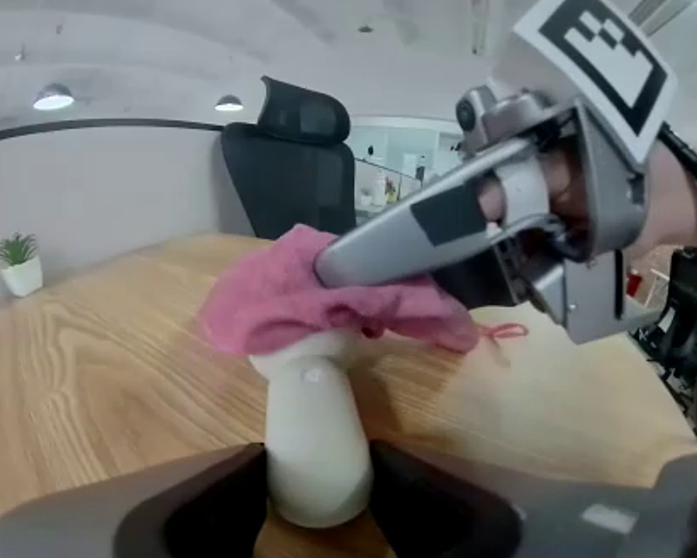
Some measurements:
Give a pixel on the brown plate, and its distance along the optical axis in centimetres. I can't answer that: there isn't a brown plate in the photo.
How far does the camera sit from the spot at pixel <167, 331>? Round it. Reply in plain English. The spot at pixel <167, 331> has a depth from the camera of 18 cm.
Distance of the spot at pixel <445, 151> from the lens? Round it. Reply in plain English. The distance between the lens and the spot at pixel <445, 151> is 466 cm.
